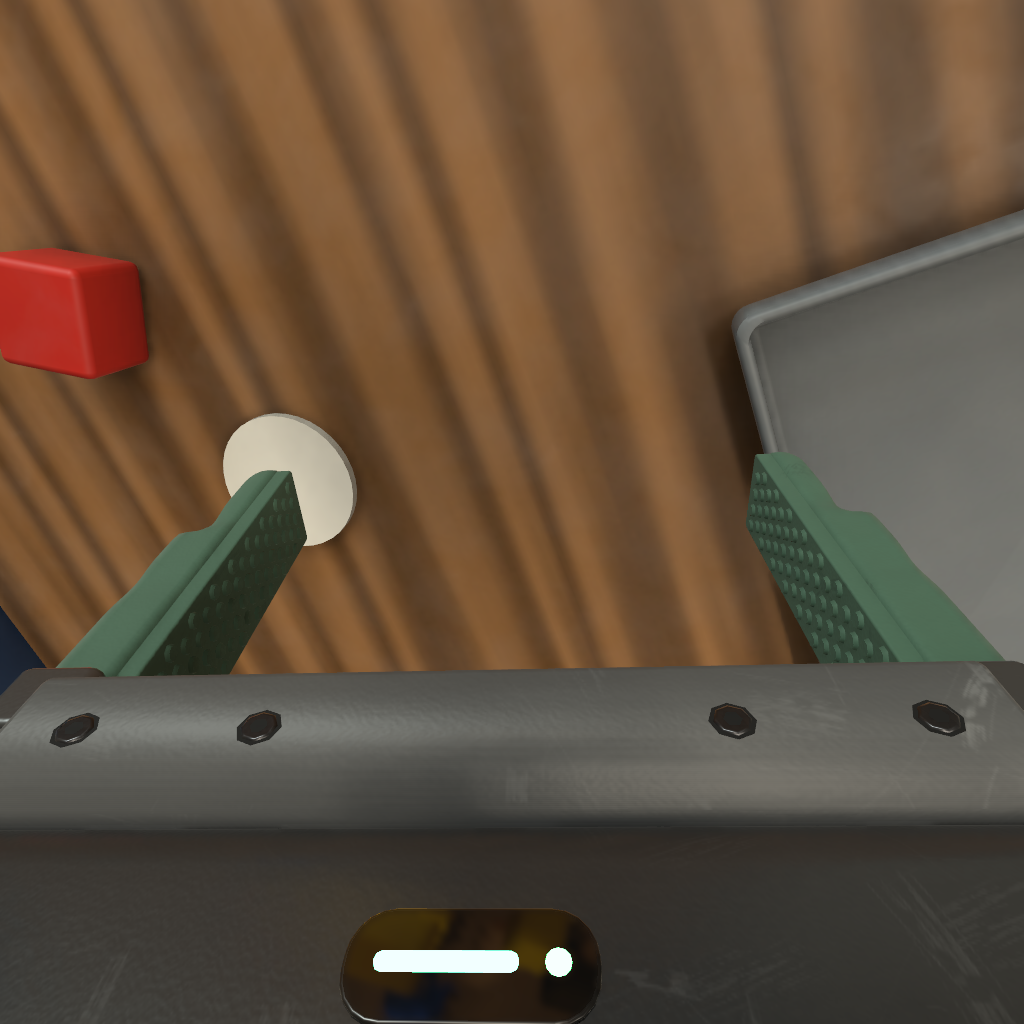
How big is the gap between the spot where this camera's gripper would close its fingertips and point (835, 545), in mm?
72

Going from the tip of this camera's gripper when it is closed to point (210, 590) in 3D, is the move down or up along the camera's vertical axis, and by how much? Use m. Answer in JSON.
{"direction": "down", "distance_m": 0.018}

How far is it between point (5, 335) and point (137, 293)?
0.072 metres

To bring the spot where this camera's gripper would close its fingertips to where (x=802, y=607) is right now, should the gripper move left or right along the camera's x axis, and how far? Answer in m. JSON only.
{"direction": "right", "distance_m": 0.055}

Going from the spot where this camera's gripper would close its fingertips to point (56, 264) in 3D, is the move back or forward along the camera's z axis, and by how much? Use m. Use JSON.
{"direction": "forward", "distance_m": 0.186}

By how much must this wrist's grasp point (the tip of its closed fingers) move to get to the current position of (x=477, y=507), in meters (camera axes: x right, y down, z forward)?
(-0.023, 0.001, 0.244)

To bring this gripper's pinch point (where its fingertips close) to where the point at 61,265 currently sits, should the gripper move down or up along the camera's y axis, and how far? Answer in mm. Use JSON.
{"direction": "up", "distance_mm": 127}

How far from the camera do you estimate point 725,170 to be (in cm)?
30.5

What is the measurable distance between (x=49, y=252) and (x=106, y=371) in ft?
0.242

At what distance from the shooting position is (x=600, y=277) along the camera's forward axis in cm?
33.6

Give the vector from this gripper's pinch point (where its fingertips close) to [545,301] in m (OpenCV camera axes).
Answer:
(0.015, -0.107, 0.183)

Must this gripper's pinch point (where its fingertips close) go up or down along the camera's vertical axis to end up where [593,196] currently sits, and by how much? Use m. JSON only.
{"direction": "up", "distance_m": 0.150}

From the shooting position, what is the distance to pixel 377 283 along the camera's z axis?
36.2cm

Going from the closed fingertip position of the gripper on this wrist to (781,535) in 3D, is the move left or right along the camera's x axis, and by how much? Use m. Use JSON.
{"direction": "right", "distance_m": 0.054}

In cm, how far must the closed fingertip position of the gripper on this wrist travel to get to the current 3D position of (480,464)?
23.4

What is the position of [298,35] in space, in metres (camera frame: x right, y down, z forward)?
(-0.103, -0.230, 0.319)

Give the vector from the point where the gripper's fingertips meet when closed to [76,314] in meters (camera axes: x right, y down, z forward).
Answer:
(-0.235, -0.102, 0.190)

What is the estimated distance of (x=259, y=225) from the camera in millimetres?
362

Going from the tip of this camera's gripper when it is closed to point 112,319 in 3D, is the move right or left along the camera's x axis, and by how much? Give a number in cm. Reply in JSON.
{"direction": "left", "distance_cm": 22.8}

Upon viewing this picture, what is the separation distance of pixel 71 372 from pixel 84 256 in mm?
69
